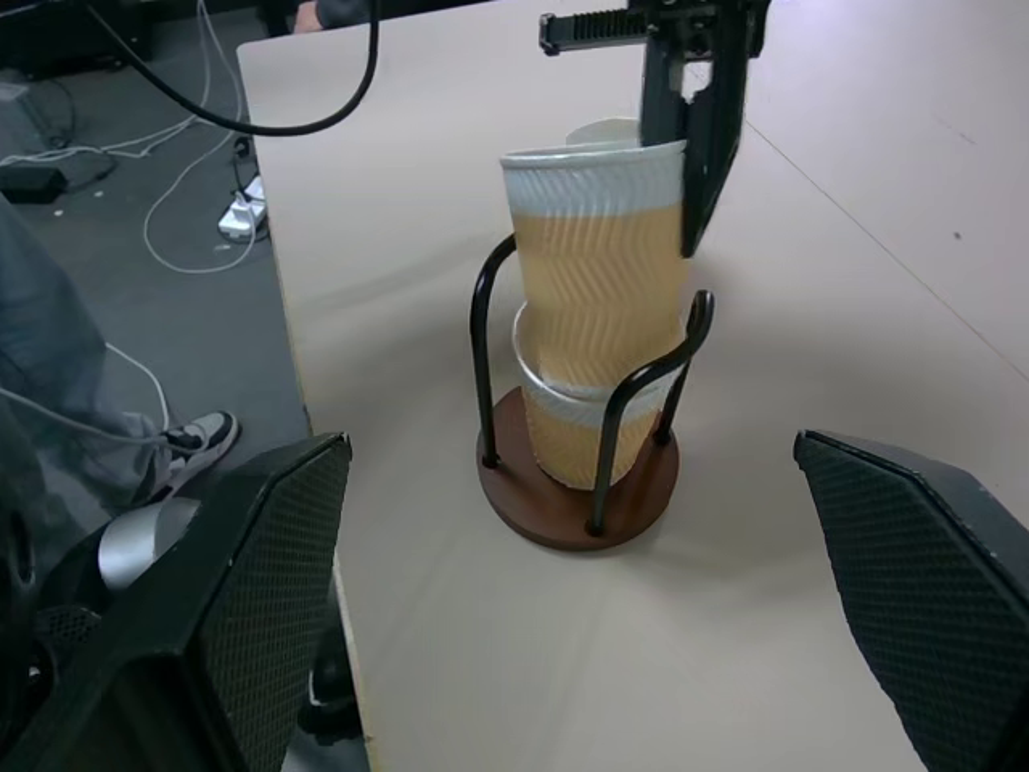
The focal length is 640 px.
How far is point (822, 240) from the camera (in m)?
0.43
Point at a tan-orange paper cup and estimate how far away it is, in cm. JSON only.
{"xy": [595, 208], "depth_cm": 20.1}
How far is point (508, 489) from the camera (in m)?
0.31
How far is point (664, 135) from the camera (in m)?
0.22
